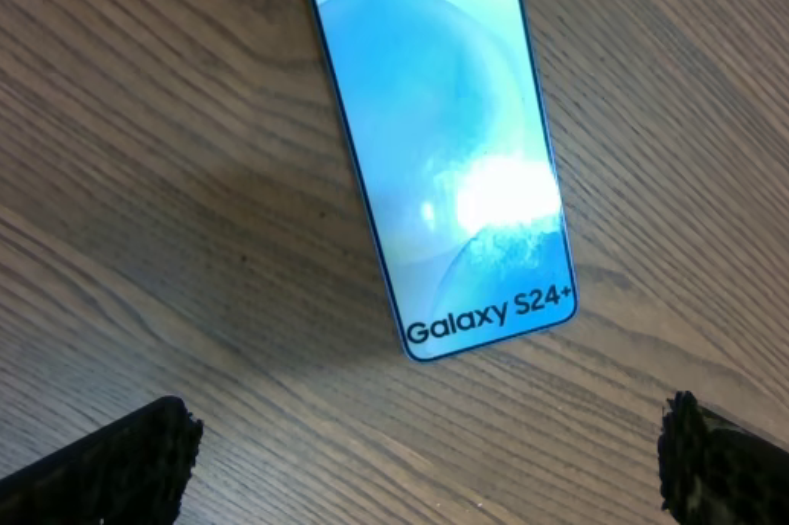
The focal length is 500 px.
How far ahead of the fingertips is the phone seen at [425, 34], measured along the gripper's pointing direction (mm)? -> 127 millimetres from the fingertips.
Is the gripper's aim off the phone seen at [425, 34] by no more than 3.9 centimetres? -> no
